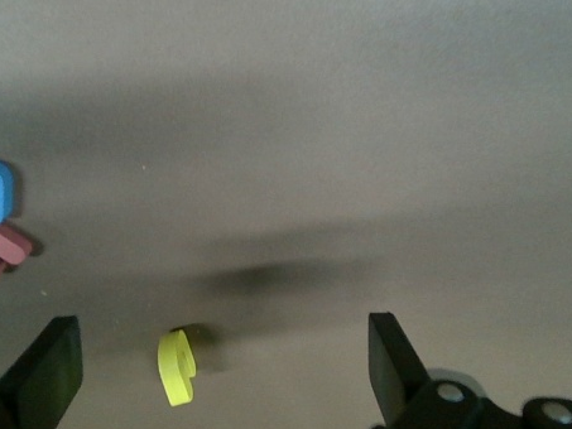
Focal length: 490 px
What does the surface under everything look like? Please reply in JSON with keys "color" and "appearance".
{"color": "gray", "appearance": "plain and mostly bare"}
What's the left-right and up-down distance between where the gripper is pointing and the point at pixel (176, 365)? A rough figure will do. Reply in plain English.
Needs 21 millimetres left and 30 millimetres down to point at the point at pixel (176, 365).
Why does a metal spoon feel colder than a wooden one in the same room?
Metal conducts heat away from your hand faster than wood does, so it feels colder.
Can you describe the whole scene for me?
A mostly empty gray surface is seen from above, with soft shadows across it. A small yellow piece lies near the bottom between two black gripper fingers. Parts of a blue piece and a pinkish-red piece show at the left edge.
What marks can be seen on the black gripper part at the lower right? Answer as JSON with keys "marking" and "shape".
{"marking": "silvery metal fasteners", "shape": "round"}
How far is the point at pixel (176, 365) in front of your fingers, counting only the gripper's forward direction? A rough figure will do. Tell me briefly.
About 23 millimetres, forward only.
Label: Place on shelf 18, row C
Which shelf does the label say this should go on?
It should go on shelf 18.
